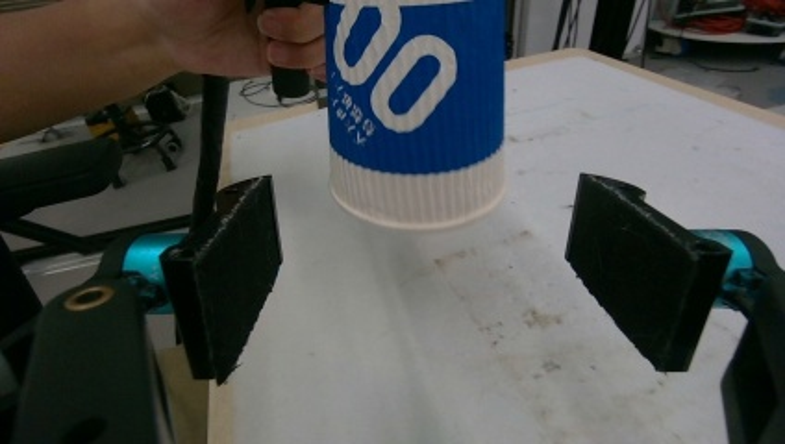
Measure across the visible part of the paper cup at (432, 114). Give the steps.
Real size ≈ 6.1 cm
Edge pixels: (330, 114), (502, 114)
Size in the image = 502 − 330 = 172 px
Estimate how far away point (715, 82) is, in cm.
204.3
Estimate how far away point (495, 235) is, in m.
0.295
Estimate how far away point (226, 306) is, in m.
0.079
